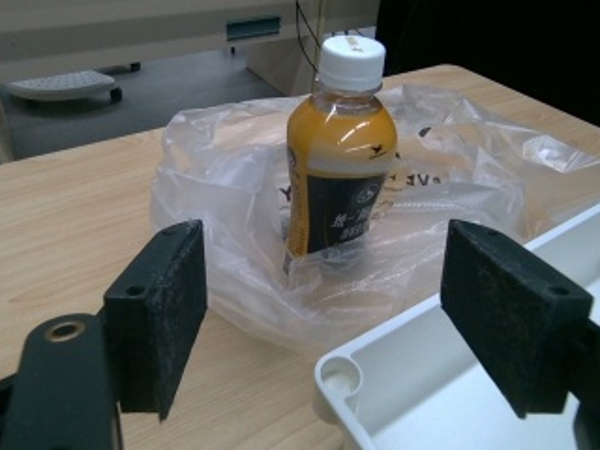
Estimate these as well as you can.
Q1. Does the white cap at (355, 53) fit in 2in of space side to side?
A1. Yes

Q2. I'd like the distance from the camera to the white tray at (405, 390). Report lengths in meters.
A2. The depth is 0.217m.

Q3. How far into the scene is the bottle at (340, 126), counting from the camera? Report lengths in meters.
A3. Its depth is about 0.193m.

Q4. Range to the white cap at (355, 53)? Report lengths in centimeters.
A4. 17.9cm or so.

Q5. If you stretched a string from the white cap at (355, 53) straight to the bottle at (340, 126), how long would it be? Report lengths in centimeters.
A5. Close to 3.3cm.

